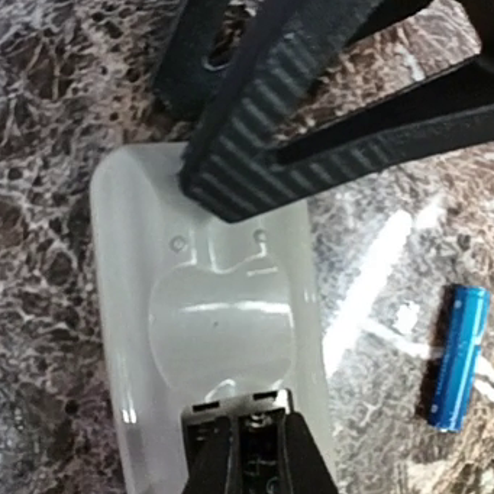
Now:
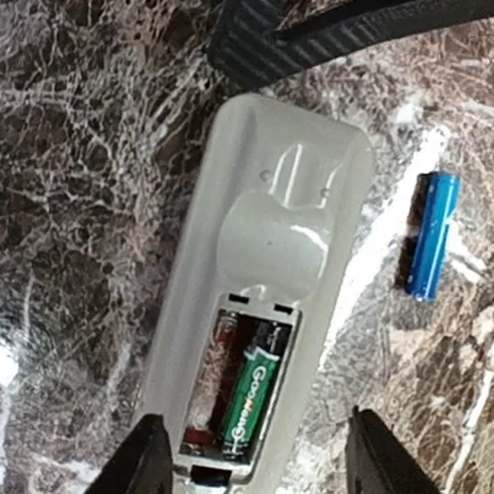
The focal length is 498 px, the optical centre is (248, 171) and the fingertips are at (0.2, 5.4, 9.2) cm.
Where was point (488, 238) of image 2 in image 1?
out of view
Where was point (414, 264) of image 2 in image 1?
[439, 391]
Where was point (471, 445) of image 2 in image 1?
out of view
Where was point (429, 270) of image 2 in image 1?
[455, 398]
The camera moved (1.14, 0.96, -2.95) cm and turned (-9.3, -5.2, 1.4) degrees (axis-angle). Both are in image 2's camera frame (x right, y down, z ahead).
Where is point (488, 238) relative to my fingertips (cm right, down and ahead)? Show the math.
Same point in image 1: out of view, so can't triangulate
Depth ≈ 16.8 cm
Right of the camera ≈ 8.9 cm
Down from the camera ≈ 2.5 cm
From the fingertips = (right, down, depth) - fingertips = (8.9, 2.5, 16.8) - (0.2, 5.4, 9.2) = (8.7, -2.9, 7.6) cm
If I closed now, would that point be between the fingertips? no
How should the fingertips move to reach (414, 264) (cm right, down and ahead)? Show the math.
Same point in image 1: (439, 391)
Lens distortion: too large to triangulate
Depth ≈ 15.6 cm
Right of the camera ≈ 5.5 cm
Down from the camera ≈ 3.1 cm
From the fingertips = (right, down, depth) - fingertips = (5.5, 3.1, 15.6) - (0.2, 5.4, 9.2) = (5.3, -2.3, 6.4) cm
If I closed now, would that point be between the fingertips? no
